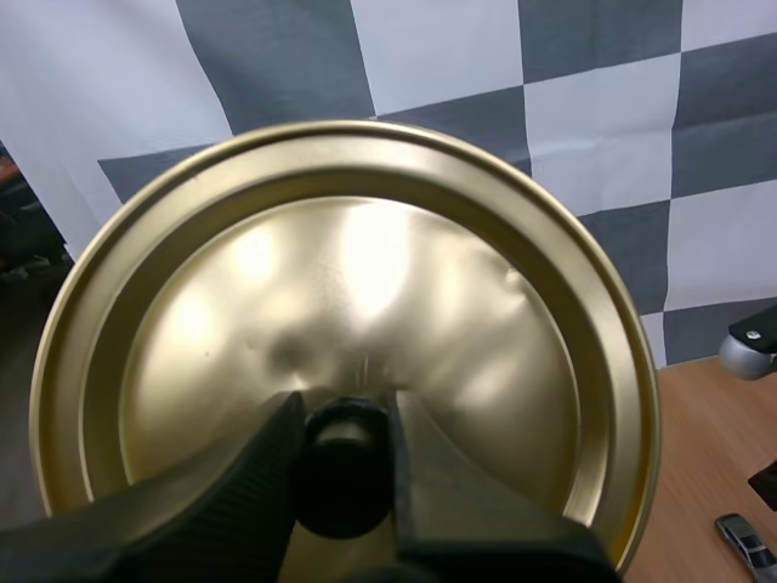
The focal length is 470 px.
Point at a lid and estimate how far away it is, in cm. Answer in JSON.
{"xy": [328, 260], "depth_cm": 14.2}
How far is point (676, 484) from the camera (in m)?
0.503
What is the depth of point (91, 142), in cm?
49.6
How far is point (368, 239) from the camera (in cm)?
14.2
